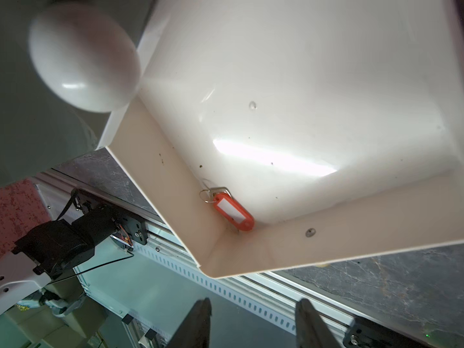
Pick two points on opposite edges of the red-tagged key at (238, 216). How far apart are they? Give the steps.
Physical size ~ 5.0 cm
Opposite edges: (214, 194), (252, 229)
Size in the image = sqrt((252 - 214)**2 + (229 - 194)**2) = 52 px
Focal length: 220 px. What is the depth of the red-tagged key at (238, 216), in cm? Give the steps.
Depth = focal length * physical size / size in the image = 220 * 5.0 / 52 = 21.2 cm
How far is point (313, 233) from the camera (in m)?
0.167
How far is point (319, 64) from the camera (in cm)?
13.2
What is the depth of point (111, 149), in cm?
16.7
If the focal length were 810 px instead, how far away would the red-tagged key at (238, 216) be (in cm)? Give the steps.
Depth = focal length * physical size / size in the image = 810 * 5.0 / 52 = 77.9 cm
